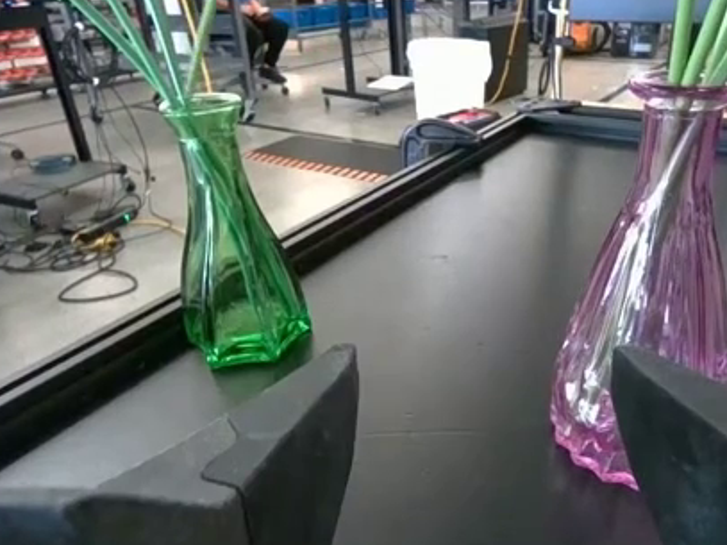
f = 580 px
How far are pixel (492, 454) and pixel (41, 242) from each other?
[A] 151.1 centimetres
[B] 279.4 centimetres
[B] 279.4 centimetres
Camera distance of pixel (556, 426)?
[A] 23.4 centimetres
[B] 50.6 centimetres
[A] 23.4 centimetres
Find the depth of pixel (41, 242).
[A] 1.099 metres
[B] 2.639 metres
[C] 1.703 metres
[B] 2.639 metres
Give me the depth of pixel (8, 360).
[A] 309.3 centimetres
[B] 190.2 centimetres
[B] 190.2 centimetres
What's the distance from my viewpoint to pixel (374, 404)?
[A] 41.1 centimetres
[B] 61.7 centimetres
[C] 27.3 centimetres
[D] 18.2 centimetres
[C] 27.3 centimetres
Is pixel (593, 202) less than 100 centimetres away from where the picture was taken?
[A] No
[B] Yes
[B] Yes
